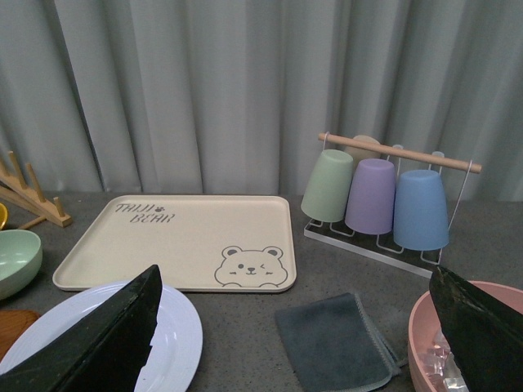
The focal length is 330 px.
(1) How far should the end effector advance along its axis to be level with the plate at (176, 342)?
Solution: 175 mm
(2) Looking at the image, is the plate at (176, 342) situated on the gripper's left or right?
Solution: left
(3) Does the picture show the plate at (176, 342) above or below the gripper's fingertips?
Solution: below
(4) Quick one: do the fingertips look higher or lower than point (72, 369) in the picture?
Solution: higher
